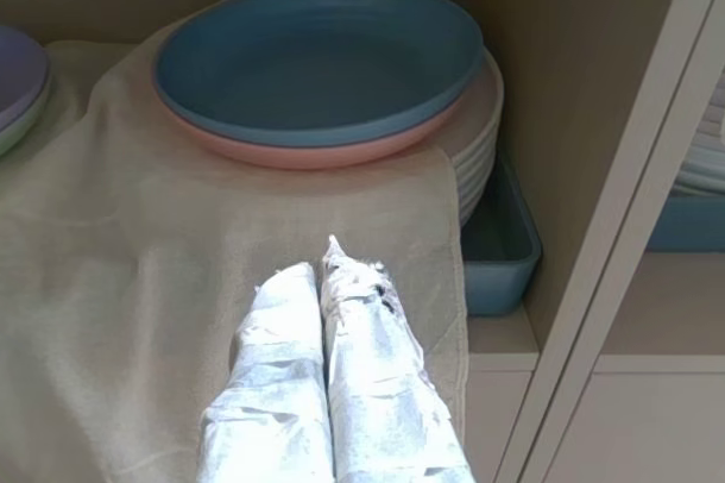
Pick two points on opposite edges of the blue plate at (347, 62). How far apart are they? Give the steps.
Physical span ≈ 19.0 cm
Edges: (154, 75), (482, 54)
Span in the image = √((482 − 154)² + (75 − 54)²) = 329 px
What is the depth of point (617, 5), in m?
0.330
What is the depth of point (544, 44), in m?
0.417
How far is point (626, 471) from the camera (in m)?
0.517
